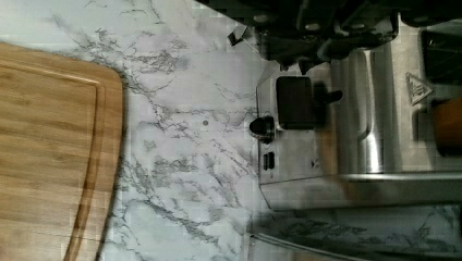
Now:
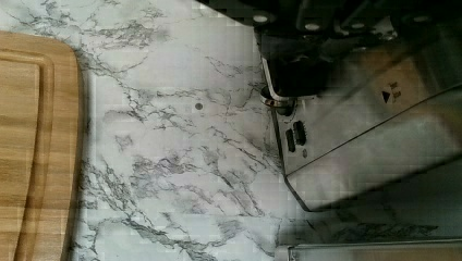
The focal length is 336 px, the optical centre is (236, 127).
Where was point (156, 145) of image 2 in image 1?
[172, 149]
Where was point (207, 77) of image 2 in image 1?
[214, 101]
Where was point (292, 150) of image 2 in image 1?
[265, 169]
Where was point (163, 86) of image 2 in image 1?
[181, 105]
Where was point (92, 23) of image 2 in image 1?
[132, 50]
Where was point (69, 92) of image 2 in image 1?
[115, 109]
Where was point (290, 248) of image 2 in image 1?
[251, 236]
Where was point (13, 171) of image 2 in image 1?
[76, 162]
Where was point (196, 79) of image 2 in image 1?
[206, 102]
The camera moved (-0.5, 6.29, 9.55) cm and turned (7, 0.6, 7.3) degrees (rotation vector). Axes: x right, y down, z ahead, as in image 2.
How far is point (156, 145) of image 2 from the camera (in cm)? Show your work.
In image 1: (172, 149)
Lens distortion: small
Without the rotation = (172, 149) rotated by (-7, -0.6, -7.3) degrees = (173, 199)
Shift in y = 199 - 145 = 54 px
Pixels from centre = 199 - 127 = 72 px
Depth = (focal length * move down - pixels from centre * move ahead) / shift = (336 * 6.29 - 72 * 9.55) / 54 = (2113.44 - 687.6) / 54 = 1425.84 / 54 = 26.4 cm
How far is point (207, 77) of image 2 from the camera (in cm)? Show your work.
In image 1: (214, 101)
Lens distortion: small
Without the rotation = (214, 101) rotated by (-7, -0.6, -7.3) degrees = (210, 145)
Shift in y = 145 - 77 = 68 px
Pixels from centre = 145 - 127 = 18 px
Depth = (focal length * move down - pixels from centre * move ahead) / shift = (336 * 6.29 - 18 * 9.55) / 68 = (2113.44 - 171.9) / 68 = 1941.54 / 68 = 28.6 cm
